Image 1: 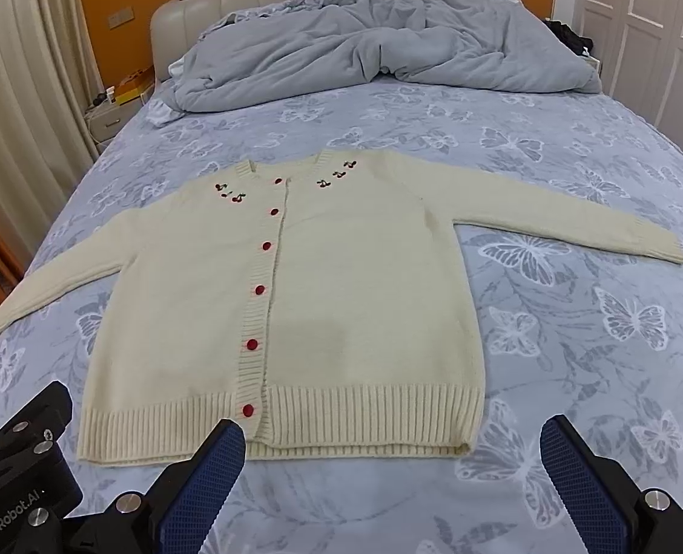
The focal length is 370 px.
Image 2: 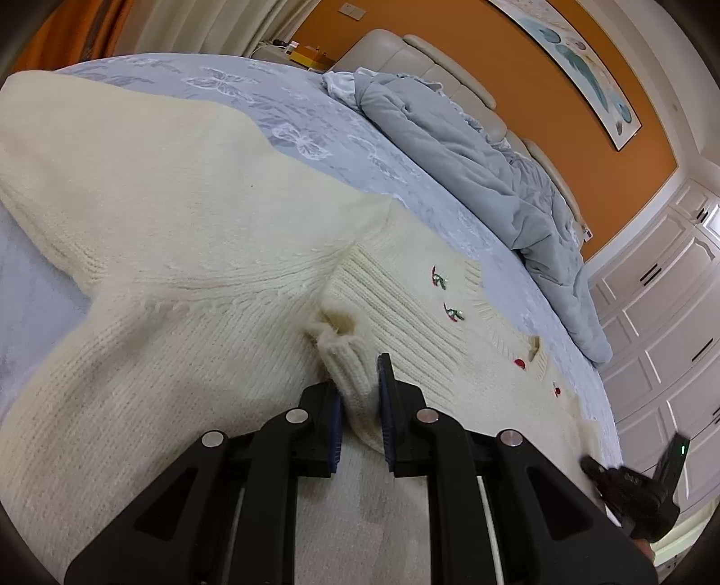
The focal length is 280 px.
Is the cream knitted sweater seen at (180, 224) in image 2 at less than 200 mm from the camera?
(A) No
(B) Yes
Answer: B
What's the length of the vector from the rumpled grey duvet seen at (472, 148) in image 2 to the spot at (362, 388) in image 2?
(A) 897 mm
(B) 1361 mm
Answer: A
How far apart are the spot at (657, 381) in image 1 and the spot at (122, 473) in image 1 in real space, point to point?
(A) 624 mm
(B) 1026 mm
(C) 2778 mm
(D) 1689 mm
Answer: A
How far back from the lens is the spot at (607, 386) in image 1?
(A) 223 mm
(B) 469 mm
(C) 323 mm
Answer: C
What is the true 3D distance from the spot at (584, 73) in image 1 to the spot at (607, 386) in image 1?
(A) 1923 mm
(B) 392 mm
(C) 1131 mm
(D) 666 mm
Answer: C
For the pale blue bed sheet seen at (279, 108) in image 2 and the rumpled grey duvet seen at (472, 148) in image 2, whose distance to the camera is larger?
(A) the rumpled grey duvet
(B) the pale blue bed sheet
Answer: A
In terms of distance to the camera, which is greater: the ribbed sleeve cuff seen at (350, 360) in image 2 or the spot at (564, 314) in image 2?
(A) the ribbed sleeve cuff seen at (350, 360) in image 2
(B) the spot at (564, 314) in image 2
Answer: B
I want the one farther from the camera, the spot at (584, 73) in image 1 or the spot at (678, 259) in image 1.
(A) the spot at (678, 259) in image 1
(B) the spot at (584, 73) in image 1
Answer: B
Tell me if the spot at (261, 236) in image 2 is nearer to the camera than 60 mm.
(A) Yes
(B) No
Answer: B
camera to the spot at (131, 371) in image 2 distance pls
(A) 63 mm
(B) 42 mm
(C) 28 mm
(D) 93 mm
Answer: A
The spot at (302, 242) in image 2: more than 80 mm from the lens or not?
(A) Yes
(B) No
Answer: A
